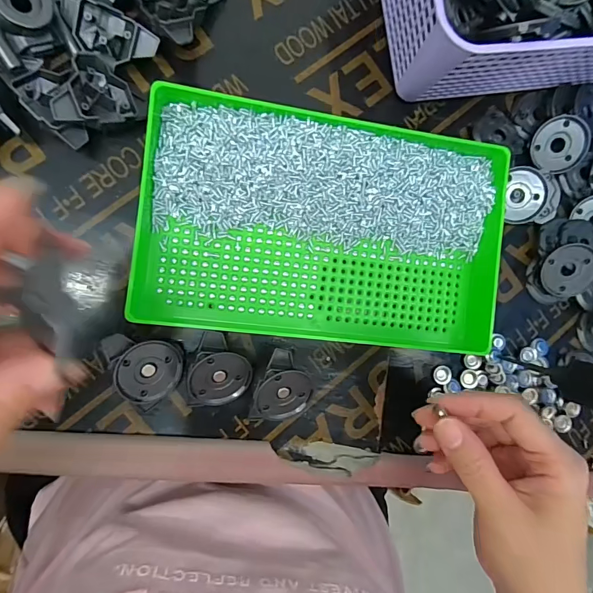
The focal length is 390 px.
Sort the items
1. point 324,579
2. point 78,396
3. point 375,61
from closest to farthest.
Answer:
point 324,579, point 78,396, point 375,61

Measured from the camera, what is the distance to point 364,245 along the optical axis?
0.284m

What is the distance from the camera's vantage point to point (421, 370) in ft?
1.002

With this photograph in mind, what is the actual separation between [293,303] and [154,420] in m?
0.128

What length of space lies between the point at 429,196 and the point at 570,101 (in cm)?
16.1

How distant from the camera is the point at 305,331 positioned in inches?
11.08

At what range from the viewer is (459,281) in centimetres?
29.8

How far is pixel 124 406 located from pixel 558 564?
278mm

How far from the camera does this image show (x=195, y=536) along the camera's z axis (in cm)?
25.3

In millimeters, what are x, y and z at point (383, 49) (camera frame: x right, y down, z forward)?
(67, -190, 299)

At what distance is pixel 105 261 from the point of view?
10.65 inches

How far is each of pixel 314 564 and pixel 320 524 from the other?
1.59 inches

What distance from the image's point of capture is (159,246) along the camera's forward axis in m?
0.263

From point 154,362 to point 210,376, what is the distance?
0.124 ft

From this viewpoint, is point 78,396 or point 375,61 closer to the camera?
point 78,396

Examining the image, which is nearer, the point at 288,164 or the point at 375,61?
the point at 288,164

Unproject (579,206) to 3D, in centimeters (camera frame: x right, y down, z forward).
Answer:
(23.4, -7.4, 32.1)

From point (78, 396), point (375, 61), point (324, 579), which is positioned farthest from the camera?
point (375, 61)

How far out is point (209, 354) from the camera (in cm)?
25.0

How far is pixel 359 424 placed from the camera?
0.300 m

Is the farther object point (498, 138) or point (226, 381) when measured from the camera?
point (498, 138)

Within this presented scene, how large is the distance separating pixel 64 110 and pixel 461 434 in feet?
1.002

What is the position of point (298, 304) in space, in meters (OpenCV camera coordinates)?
(0.002, 0.006, 0.279)
